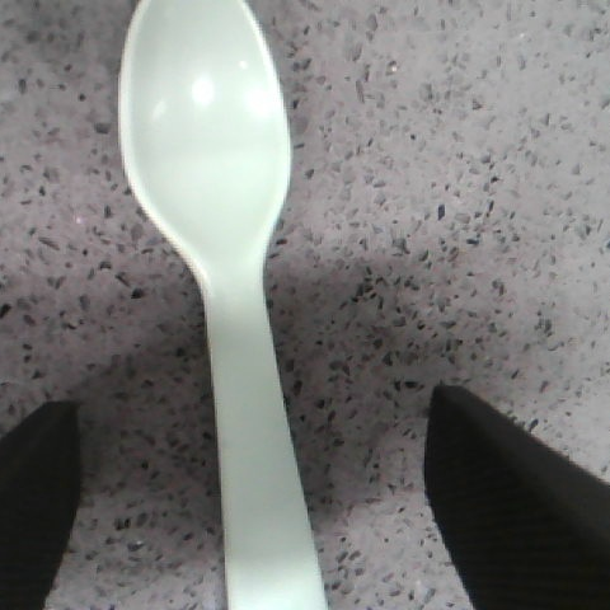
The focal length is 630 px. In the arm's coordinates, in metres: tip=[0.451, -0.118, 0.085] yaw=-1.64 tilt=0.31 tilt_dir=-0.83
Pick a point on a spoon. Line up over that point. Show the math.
Spoon: pixel (202, 113)
Where the gripper would land: (245, 433)
Offset right in the picture: about -0.008 m
Offset up in the picture: about 0.061 m
Picture right, in the arm's axes = (cos(yaw), sin(yaw)) = (cos(-1.64), sin(-1.64)) = (-0.069, -0.998)
Picture up, in the arm's axes = (-sin(yaw), cos(yaw)) = (0.998, -0.069)
Move = offset right * picture right + offset up * picture up = -0.008 * (-0.069, -0.998) + 0.061 * (0.998, -0.069) = (0.061, 0.004) m
Goal = tip + move = (0.451, -0.118) + (0.061, 0.004) = (0.512, -0.114) m
Length of the move = sqrt(0.061^2 + 0.004^2) = 0.061 m
Lined up to begin with (within 0.02 m)? 0.061 >= 0.02, so no
